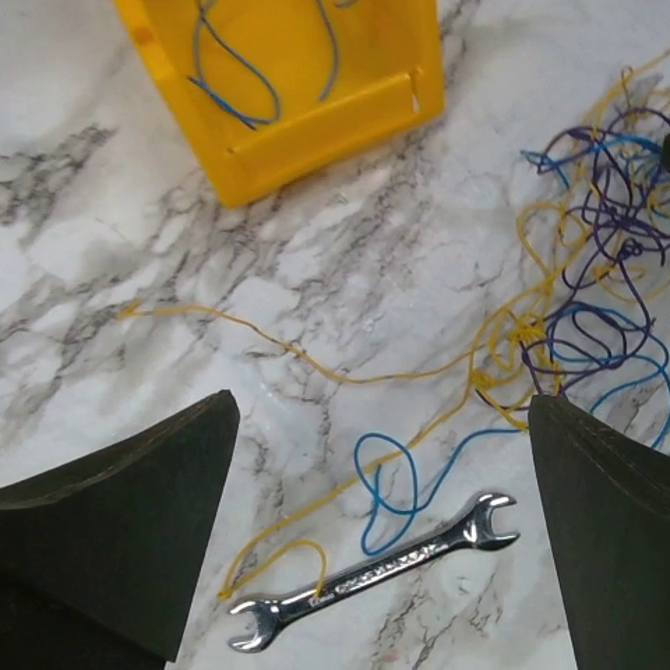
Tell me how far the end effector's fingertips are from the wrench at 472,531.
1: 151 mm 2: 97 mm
1
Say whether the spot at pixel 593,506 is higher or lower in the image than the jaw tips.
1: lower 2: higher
1
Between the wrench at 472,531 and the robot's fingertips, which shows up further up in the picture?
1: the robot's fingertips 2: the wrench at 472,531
1
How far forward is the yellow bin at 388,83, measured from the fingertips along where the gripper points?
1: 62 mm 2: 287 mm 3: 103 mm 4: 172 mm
4
